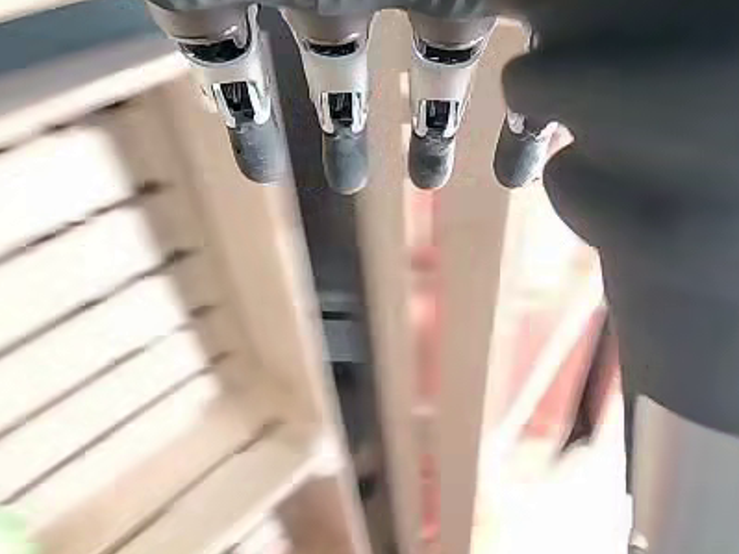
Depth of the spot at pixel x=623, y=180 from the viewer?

Approximately 7 cm

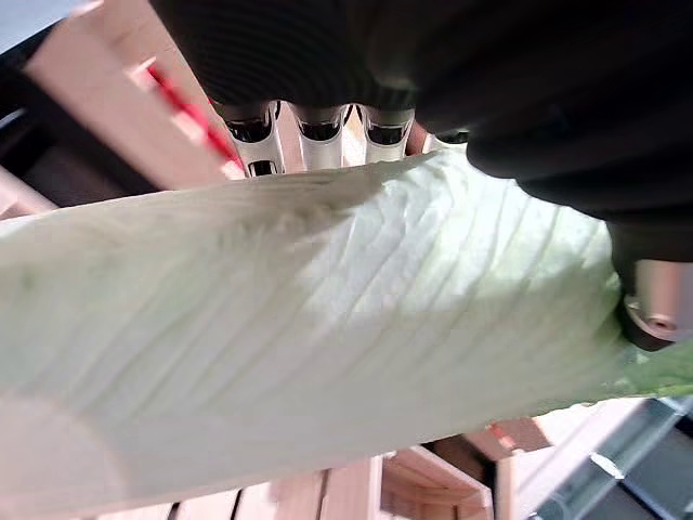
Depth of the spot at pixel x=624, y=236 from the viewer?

Approximately 8 cm

